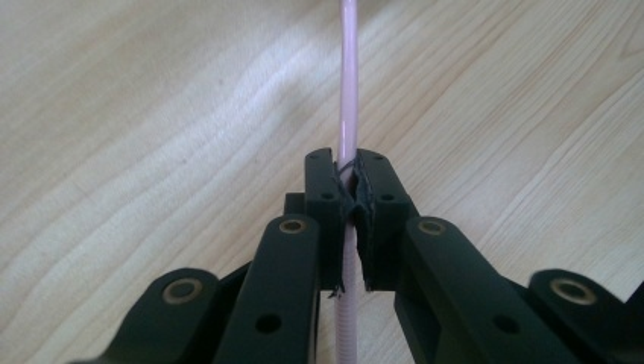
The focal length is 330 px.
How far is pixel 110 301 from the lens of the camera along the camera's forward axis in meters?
0.142

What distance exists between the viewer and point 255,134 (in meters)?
0.154

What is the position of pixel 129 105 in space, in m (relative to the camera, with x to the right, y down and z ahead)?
(-0.085, -0.034, 0.144)

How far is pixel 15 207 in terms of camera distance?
0.136 m

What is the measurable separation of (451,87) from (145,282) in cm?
17.6

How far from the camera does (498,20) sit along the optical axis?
0.580 feet

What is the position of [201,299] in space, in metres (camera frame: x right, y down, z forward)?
(-0.021, 0.021, 0.058)

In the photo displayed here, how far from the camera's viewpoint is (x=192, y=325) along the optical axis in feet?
0.175

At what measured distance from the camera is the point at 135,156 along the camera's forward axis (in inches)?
5.69

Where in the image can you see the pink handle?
(350,84)

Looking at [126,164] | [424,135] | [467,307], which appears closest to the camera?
[467,307]

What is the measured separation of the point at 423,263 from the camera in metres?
0.066

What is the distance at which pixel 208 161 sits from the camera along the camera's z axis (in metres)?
0.150

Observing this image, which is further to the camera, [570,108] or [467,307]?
[570,108]

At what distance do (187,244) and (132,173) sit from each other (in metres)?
0.039

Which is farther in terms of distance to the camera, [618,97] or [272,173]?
[618,97]

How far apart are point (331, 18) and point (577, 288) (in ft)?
0.485

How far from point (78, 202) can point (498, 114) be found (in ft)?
0.681
